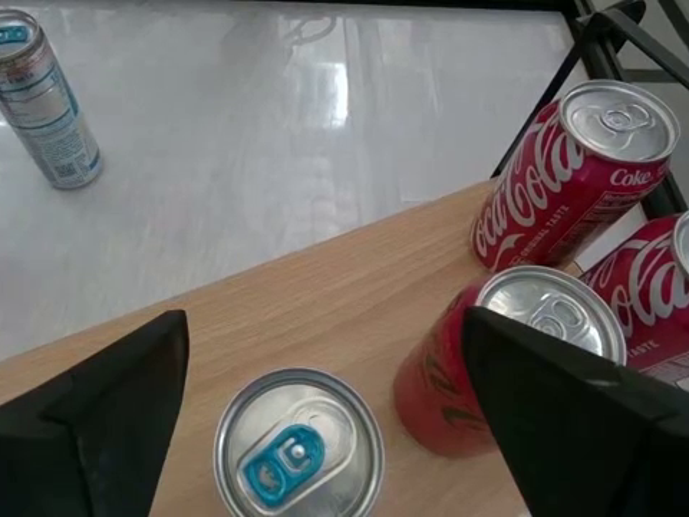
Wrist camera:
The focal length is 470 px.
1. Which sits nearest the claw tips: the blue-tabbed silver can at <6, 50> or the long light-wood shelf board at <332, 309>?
long light-wood shelf board
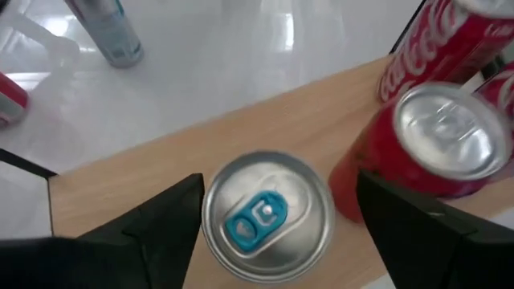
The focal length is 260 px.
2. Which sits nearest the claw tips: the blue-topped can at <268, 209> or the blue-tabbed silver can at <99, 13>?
blue-topped can
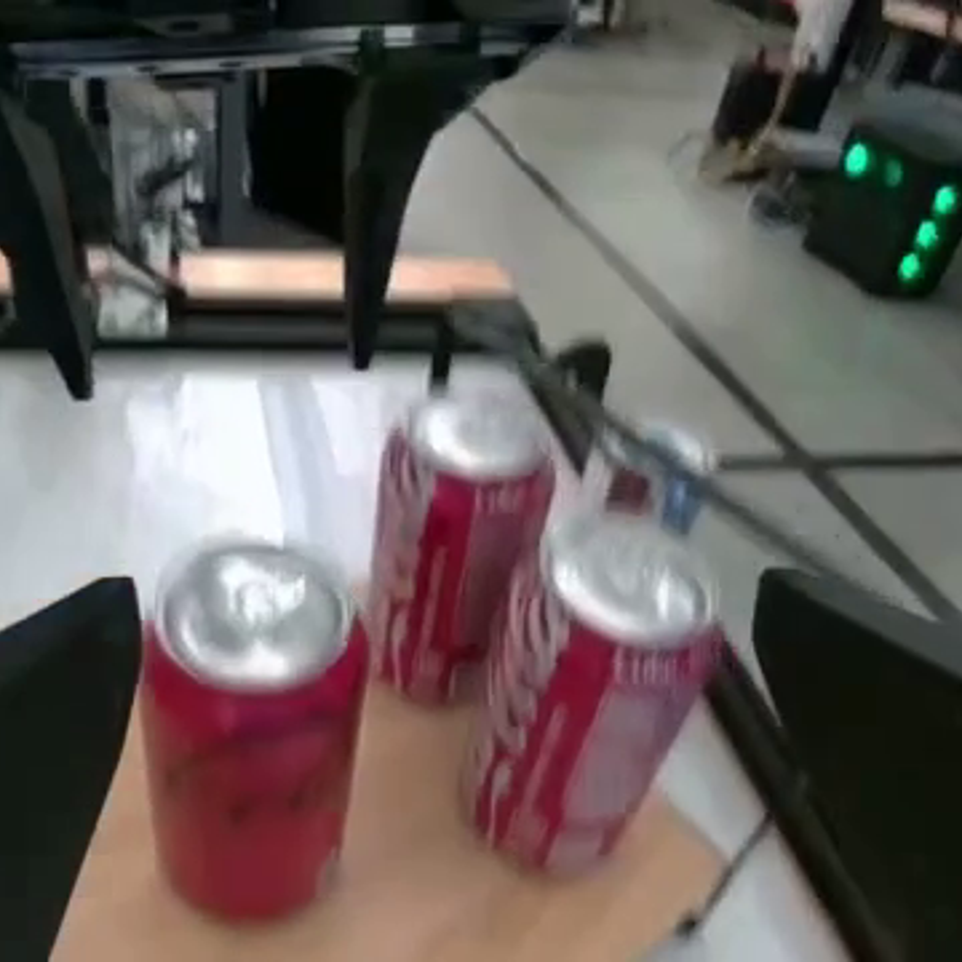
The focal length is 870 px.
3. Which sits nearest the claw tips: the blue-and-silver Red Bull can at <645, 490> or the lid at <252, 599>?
lid
